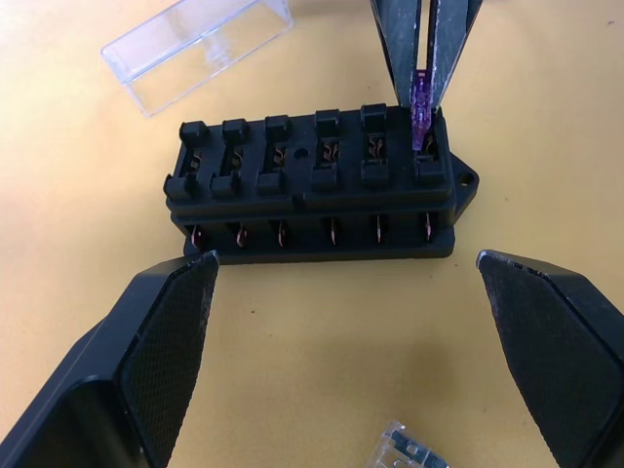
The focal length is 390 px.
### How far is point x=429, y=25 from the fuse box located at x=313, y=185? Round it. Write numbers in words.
two inches

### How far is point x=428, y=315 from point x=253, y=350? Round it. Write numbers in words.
two inches

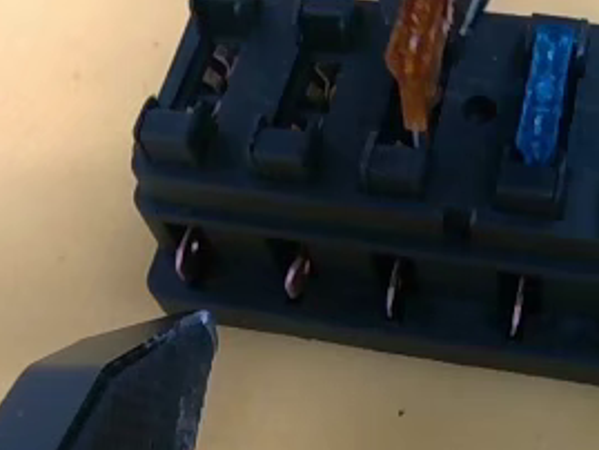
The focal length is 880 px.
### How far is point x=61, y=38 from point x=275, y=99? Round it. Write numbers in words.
three inches

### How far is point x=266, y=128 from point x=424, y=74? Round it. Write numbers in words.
one inch

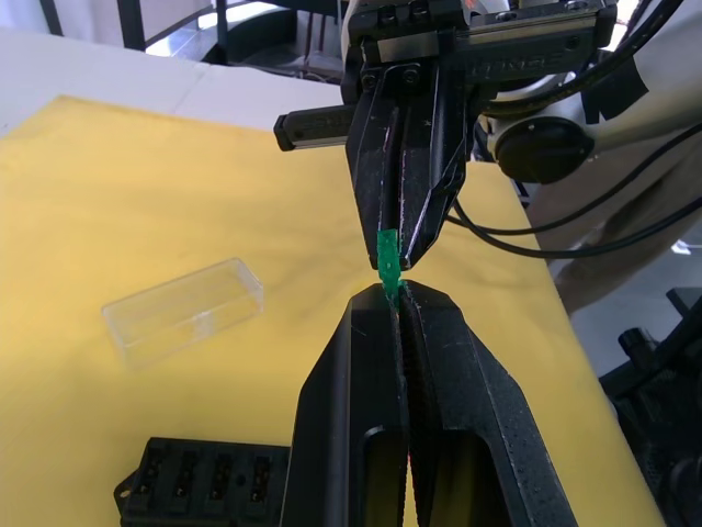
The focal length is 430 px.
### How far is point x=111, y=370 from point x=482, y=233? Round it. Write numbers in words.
eleven inches

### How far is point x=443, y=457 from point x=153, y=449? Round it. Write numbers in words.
seven inches

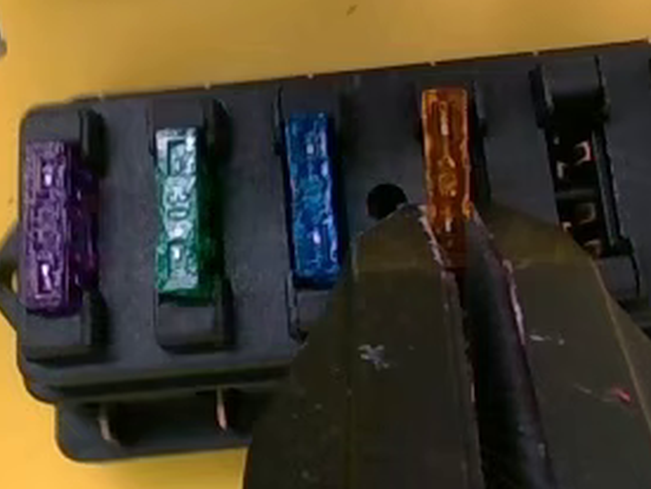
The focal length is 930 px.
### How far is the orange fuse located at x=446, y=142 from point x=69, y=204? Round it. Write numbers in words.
two inches

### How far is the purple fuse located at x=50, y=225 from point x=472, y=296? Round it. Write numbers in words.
two inches

